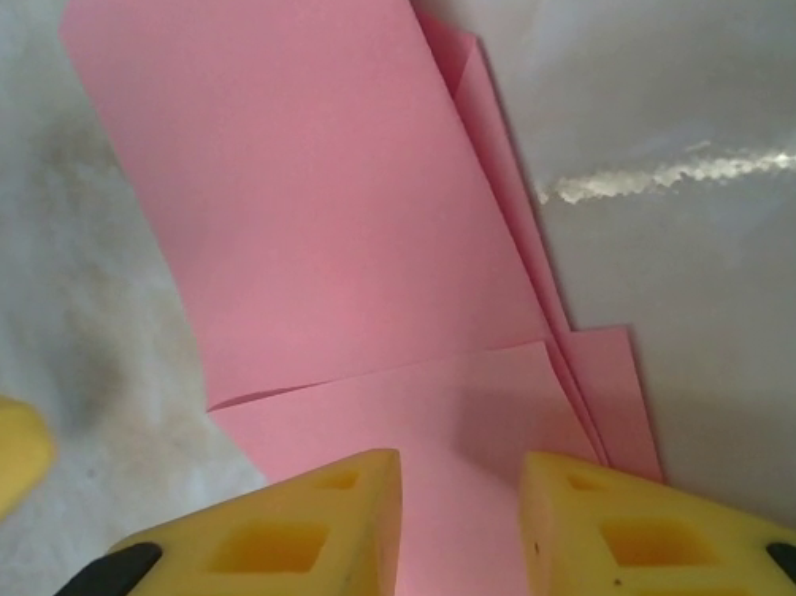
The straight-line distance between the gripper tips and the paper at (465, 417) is 0.9 cm.
